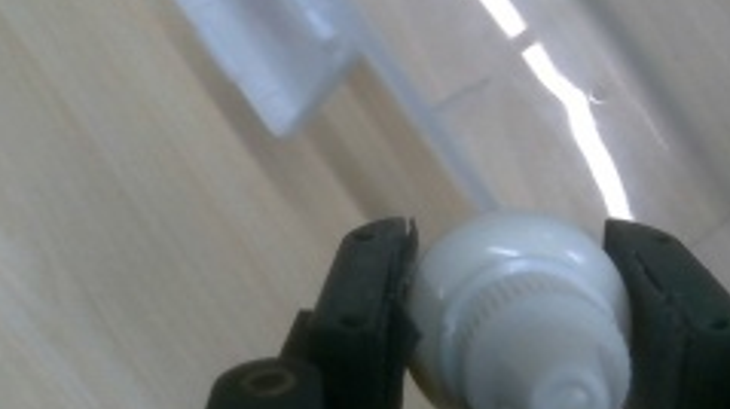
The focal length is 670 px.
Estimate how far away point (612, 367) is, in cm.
7.1
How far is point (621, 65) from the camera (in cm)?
26.6
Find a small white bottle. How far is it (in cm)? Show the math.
Pixel: (517, 303)
Opposite edges: (423, 331), (627, 331)
Size in pixels = 627 - 423 = 204 px
True size ≈ 2.5 cm
Depth = focal length * true size / size in pixels = 670 * 2.5 / 204 = 8.2 cm
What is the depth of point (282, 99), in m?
0.205
